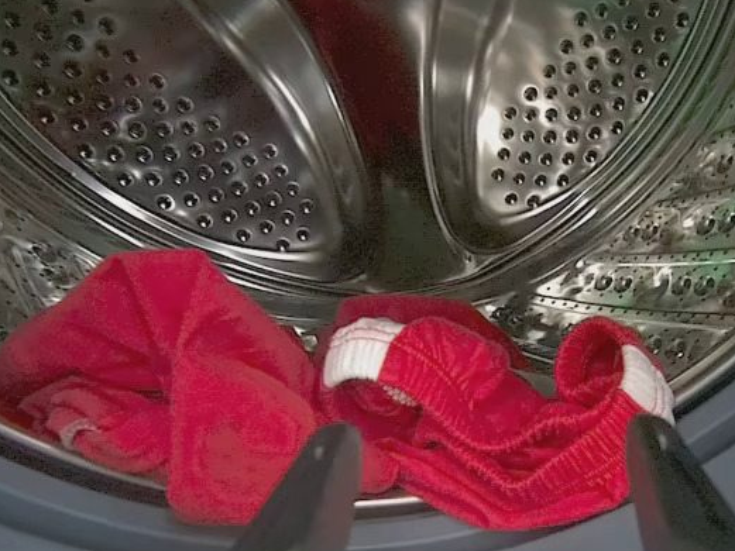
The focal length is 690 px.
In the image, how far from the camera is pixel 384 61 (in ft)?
1.401

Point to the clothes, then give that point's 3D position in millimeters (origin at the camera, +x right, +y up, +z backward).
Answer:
(203, 378), at (-42, -28, -192)

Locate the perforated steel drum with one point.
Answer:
(103,109)

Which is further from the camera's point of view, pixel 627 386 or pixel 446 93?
pixel 446 93

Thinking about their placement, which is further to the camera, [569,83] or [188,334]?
[569,83]

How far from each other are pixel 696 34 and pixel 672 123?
0.057 metres

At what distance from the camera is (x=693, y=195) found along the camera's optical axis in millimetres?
412

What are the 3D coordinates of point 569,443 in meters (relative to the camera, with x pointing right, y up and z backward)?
(0.063, -0.053, -0.209)

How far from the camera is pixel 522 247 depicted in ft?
1.637

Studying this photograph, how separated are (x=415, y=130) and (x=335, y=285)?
0.414 ft

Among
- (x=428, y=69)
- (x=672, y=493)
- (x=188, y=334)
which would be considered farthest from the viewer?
(x=428, y=69)

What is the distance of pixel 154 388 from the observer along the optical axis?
0.208 metres

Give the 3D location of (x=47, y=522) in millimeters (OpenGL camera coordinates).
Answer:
(-82, -65, -193)

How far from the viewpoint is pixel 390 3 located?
40.3cm

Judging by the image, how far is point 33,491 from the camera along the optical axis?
0.197 metres

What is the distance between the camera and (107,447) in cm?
20.2

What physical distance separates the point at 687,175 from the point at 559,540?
30.3 centimetres

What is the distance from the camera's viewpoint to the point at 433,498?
0.723 ft

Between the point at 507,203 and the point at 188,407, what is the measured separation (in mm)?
346
